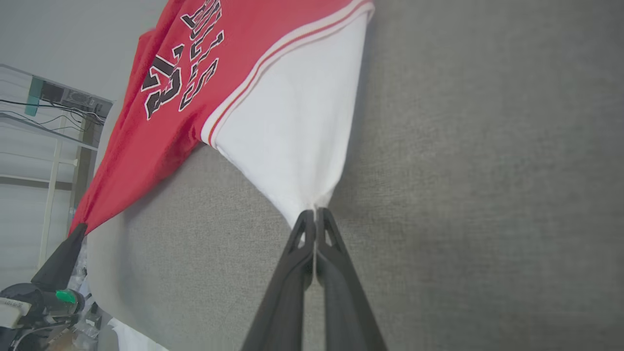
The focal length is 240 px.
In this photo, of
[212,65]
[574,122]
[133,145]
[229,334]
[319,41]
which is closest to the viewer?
[574,122]

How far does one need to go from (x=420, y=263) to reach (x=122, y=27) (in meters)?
0.948

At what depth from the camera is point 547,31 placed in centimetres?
9.5

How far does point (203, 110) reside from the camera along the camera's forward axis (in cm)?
20.2

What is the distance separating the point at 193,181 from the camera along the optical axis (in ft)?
0.732

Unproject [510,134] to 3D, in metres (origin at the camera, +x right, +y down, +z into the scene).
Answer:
(0.081, -0.017, 0.097)

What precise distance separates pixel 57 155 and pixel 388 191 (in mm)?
2688

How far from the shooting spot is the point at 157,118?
0.272 meters

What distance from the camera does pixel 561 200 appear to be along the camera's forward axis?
0.085 metres

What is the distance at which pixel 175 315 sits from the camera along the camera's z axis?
0.732 ft

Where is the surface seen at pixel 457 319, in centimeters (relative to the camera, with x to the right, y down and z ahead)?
(6.0, 6.0, 9.8)

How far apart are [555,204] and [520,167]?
0.056ft

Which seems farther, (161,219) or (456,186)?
(161,219)

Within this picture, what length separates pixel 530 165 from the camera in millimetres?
92

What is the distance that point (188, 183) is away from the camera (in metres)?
0.227

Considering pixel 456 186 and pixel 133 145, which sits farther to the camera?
pixel 133 145

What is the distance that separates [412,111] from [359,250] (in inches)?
2.99

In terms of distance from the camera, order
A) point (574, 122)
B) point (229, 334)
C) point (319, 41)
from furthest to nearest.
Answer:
point (229, 334)
point (319, 41)
point (574, 122)

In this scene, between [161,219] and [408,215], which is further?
[161,219]

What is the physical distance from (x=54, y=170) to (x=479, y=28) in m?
2.746

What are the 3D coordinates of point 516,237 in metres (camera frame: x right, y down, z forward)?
(0.079, 0.024, 0.091)

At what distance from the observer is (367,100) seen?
134mm

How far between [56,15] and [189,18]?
0.688m
